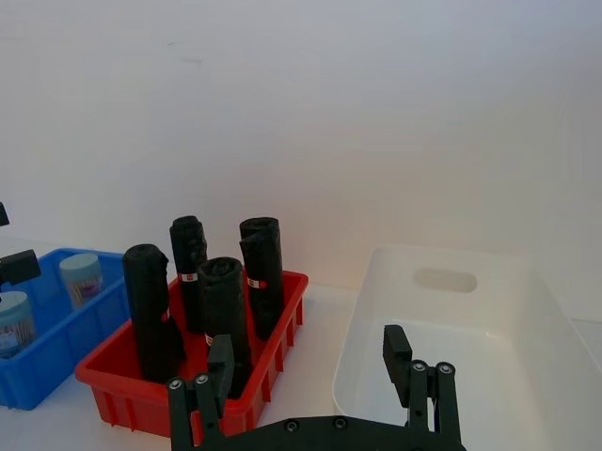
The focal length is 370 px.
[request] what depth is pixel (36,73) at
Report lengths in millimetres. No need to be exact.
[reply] 626 millimeters.
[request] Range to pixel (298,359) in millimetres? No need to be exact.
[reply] 464 millimeters.
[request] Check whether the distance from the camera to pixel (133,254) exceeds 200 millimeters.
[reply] Yes.
